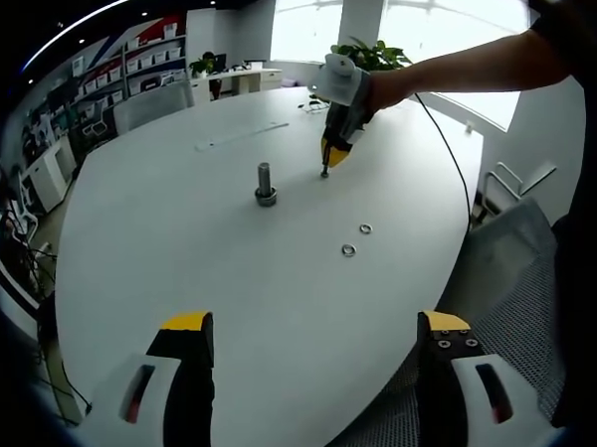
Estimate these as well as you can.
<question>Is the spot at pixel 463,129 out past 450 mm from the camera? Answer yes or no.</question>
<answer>yes</answer>
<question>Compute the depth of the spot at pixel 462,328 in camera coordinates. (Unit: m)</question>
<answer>Maybe 0.07 m.</answer>
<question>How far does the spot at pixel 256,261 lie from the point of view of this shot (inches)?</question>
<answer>10 in from the camera.</answer>
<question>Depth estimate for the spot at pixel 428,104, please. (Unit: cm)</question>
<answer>The spot at pixel 428,104 sits about 164 cm away.</answer>
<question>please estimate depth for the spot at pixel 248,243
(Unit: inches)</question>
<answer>That's 11 in.</answer>
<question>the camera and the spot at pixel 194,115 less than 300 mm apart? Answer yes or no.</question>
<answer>no</answer>
